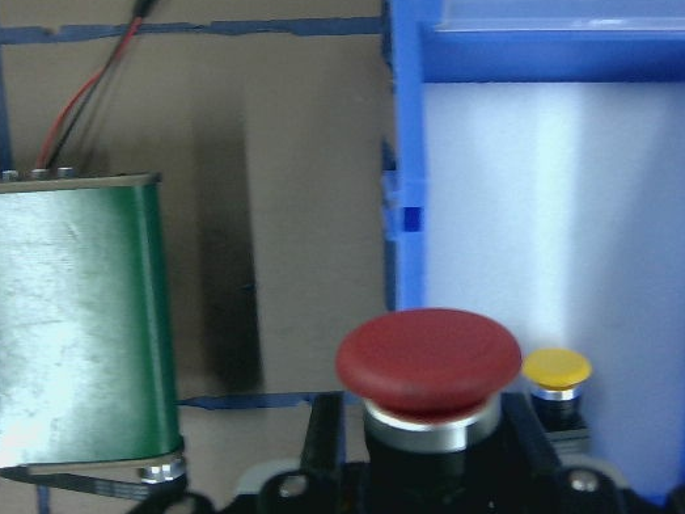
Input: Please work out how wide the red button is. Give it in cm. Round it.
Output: I'd say 4 centimetres.
